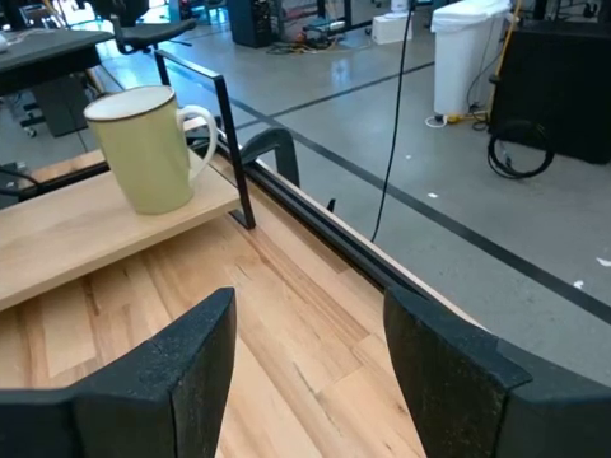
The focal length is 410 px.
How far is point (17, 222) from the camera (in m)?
0.49
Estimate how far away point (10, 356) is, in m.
0.38
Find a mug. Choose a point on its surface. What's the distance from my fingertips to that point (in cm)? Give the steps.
Where the fingertips would meet: at (315, 301), depth ≈ 10.9 cm
Mug: at (135, 118), depth ≈ 38.7 cm
Ahead = object depth - fingertip depth = 38.7 - 10.9 = 27.8 cm
Right of the fingertips ≈ -14.2 cm
Down from the fingertips ≈ -12.4 cm
Total distance = √(ahead² + right² + down²) = √(27.8² + (-14.2)² + (-12.4)²) = 33.6 cm
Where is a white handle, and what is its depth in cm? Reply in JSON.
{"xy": [181, 116], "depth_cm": 43.1}
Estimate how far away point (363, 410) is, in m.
0.30
